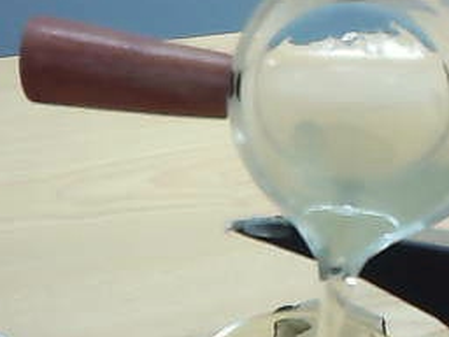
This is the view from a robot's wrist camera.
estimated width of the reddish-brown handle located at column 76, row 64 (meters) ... 0.016
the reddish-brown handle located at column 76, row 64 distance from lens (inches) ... 6.8
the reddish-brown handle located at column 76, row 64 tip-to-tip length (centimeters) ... 4.5
